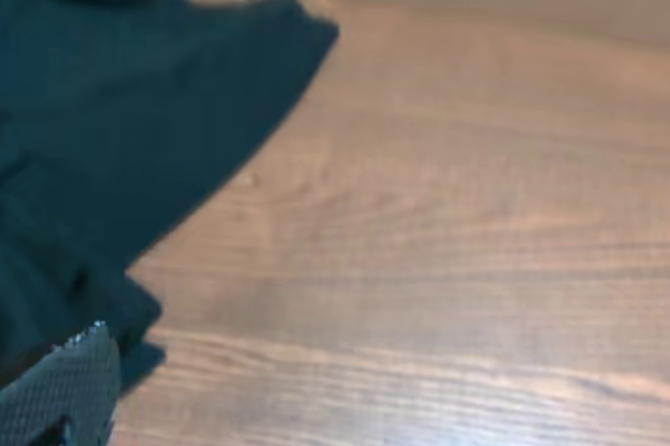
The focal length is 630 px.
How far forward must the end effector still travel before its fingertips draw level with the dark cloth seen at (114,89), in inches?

13.4 inches

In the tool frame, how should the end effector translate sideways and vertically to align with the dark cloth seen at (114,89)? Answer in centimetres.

Left 21.6 centimetres / down 9.3 centimetres

